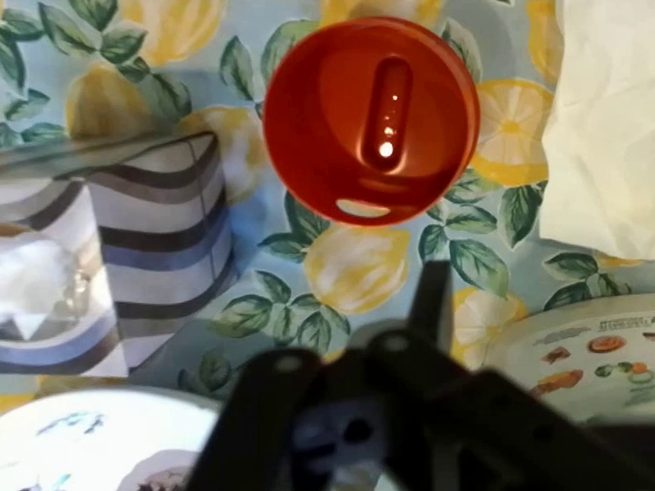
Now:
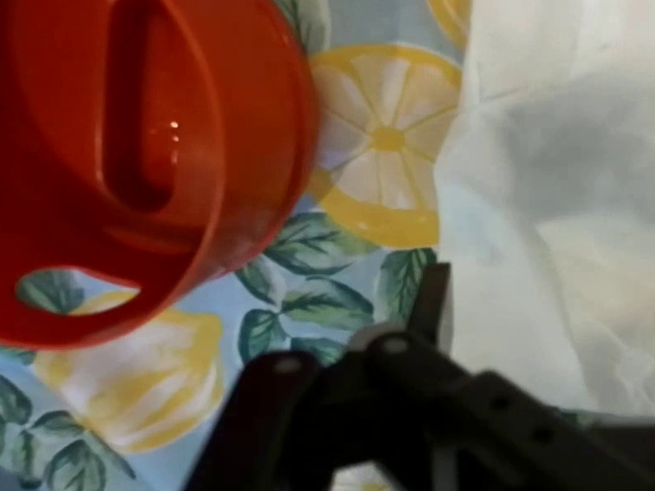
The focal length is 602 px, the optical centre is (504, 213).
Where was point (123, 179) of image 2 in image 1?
[370, 153]
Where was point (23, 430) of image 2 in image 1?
[285, 307]
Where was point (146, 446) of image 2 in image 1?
[363, 309]
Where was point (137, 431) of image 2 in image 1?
[358, 300]
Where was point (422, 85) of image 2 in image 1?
[528, 99]
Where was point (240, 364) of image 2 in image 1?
[419, 258]
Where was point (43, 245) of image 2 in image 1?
[336, 188]
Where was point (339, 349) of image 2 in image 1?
[477, 245]
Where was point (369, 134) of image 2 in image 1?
[501, 125]
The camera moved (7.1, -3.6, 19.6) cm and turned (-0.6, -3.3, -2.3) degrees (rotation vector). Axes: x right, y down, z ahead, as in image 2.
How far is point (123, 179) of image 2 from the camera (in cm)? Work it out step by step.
Match in image 1: (370, 153)
Lens distortion: small
With the camera's turn undone = (370, 153) rotated by (0.6, 3.3, 2.3) degrees = (408, 143)
Disparity in x = 408 - 123 = 285 px
Pixels from centre = 408 - 504 = -96 px
Depth = (focal length × move right - pixels from centre × move ahead) / disparity = (602 × 7.1 - (-96) × 19.6) / 285 = (4274.2 - (-1881.6)) / 285 = 6155.8 / 285 = 21.6 cm
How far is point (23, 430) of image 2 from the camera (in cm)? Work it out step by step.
Match in image 1: (285, 307)
Lens distortion: small
With the camera's turn undone = (285, 307) rotated by (0.6, 3.3, 2.3) degrees = (320, 291)
Disparity in x = 320 - 23 = 297 px
Pixels from centre = 320 - 504 = -184 px
Depth = (focal length × move right - pixels from centre × move ahead) / disparity = (602 × 7.1 - (-184) × 19.6) / 297 = (4274.2 - (-3606.4)) / 297 = 7880.6 / 297 = 26.5 cm
